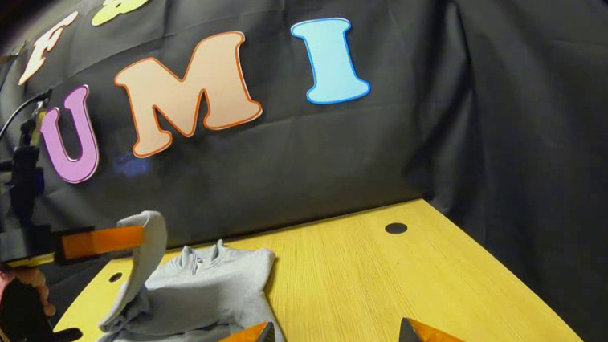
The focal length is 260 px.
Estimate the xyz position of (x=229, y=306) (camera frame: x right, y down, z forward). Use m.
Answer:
(-0.139, 0.259, 0.380)

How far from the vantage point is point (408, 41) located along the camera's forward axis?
0.674 metres

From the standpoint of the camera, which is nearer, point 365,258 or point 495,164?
point 365,258

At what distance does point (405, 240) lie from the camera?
51.4cm

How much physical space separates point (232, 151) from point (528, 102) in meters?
0.852

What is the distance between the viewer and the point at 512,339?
18.4 cm

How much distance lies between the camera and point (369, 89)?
0.680 meters

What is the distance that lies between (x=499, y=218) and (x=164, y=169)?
3.543ft

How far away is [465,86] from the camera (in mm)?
708

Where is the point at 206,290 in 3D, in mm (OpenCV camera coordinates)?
(-211, 264, 450)

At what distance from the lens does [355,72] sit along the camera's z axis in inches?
26.49

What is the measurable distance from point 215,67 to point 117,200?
0.508 meters

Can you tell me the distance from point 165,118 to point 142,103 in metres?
0.095

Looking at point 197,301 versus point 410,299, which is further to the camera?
point 197,301

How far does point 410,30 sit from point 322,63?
33.5 cm

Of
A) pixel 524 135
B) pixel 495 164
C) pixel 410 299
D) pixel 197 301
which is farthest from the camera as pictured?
pixel 495 164

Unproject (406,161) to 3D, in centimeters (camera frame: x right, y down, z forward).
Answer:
(29.2, -3.8, 70.2)

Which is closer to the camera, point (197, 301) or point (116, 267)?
point (197, 301)

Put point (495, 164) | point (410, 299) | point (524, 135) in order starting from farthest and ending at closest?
point (495, 164) → point (524, 135) → point (410, 299)

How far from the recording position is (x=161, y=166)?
63.8 centimetres

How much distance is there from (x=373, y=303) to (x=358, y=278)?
0.079m

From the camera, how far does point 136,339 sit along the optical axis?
0.308 meters

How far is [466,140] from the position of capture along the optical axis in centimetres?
71.7
